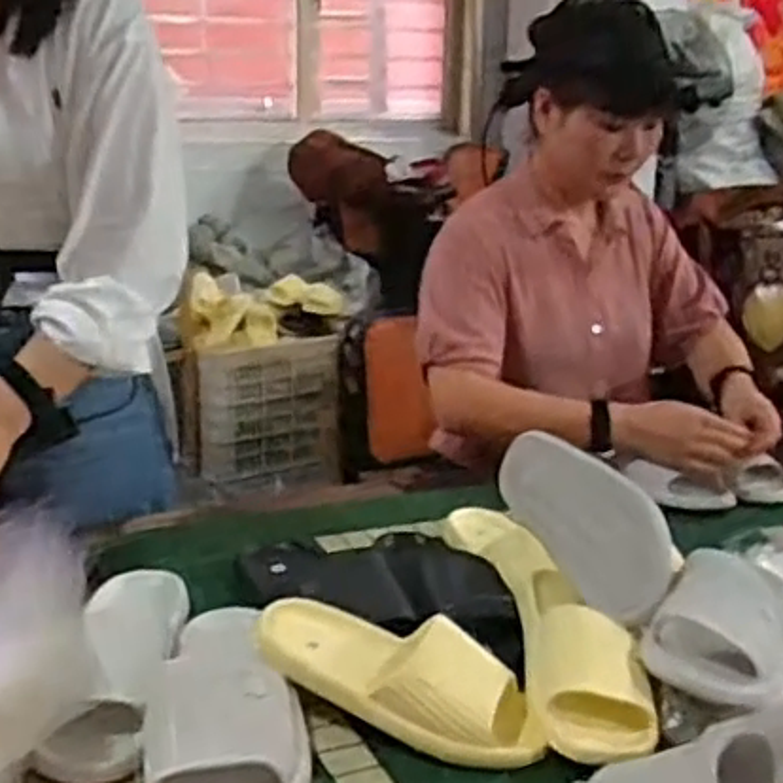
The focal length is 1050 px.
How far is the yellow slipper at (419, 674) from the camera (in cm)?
86.2
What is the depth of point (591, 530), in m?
1.004
